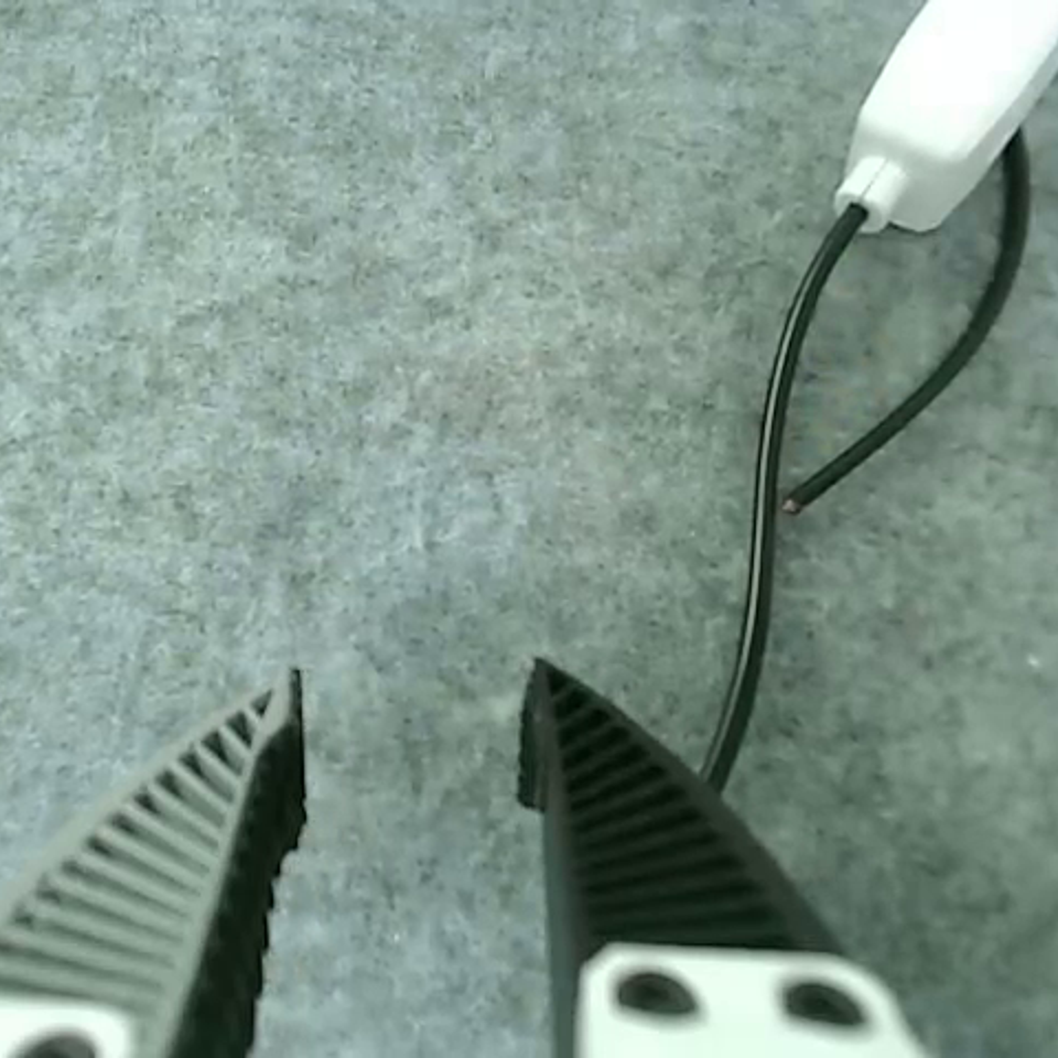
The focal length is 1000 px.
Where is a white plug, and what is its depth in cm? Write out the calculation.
Location: (973, 65)
Endpoints: (893, 55), (1011, 136)
Apparent size = sqrt((1011 - 893)^2 + (136 - 55)^2) = 143 px
Real size ≈ 2.1 cm
Distance from the camera = focal length * real size / apparent size = 1000 * 2.1 / 143 = 14.7 cm
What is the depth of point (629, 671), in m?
0.152
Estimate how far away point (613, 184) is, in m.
0.170
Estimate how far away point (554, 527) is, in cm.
15.7
